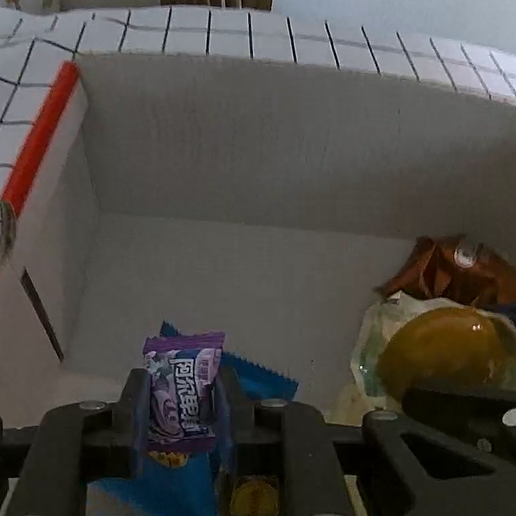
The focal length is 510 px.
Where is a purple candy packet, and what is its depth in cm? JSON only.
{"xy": [180, 363], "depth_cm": 14.4}
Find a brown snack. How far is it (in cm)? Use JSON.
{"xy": [453, 269], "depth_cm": 21.2}
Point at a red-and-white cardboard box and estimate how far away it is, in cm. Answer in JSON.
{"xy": [244, 199], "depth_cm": 28.3}
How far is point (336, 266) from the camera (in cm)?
28.0
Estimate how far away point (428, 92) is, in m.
0.215
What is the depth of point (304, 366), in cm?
24.6
